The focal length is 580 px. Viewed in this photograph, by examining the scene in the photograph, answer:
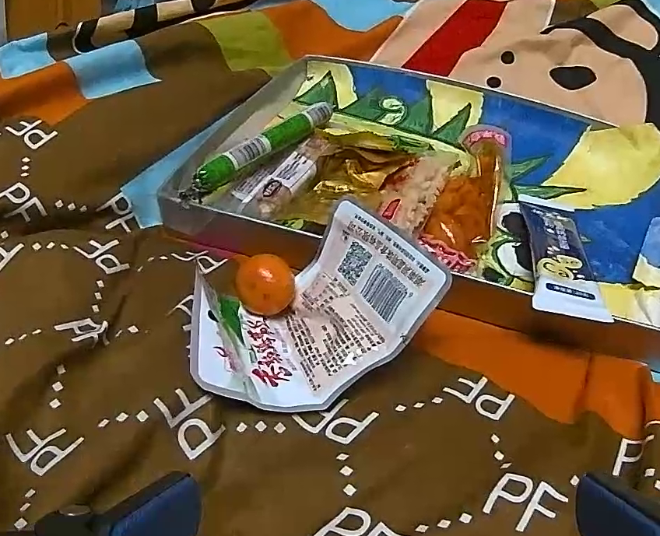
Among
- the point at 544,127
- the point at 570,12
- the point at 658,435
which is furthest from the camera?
the point at 570,12

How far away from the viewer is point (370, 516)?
0.213 m

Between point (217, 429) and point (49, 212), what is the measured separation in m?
0.189

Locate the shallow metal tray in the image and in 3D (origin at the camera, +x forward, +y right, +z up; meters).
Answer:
(608, 338), at (0.299, 0.156, -0.037)

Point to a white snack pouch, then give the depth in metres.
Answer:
[320,322], 0.304 metres

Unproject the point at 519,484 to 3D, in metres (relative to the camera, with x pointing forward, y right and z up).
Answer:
(0.222, 0.079, -0.090)

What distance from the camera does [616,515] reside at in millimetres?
97

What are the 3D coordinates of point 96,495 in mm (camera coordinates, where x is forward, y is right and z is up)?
(203, -94, -86)

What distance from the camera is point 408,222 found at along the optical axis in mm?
338

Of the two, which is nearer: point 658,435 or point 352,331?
point 658,435

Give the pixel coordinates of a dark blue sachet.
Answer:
(565, 260)

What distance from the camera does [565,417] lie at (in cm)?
26.9

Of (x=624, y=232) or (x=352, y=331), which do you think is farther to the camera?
(x=624, y=232)

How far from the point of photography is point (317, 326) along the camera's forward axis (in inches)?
11.94

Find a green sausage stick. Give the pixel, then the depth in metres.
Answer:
(258, 151), 0.374 metres

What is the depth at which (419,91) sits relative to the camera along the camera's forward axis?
1.670 ft

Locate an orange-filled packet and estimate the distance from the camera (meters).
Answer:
(464, 205), 0.371 meters

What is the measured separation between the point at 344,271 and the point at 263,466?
122mm

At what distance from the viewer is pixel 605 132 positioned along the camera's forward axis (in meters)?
0.461

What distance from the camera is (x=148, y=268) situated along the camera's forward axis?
1.095 feet

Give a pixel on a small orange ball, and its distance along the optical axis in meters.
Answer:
[265, 285], 0.310 meters

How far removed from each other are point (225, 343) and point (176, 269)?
87mm

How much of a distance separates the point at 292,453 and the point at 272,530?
0.039 metres
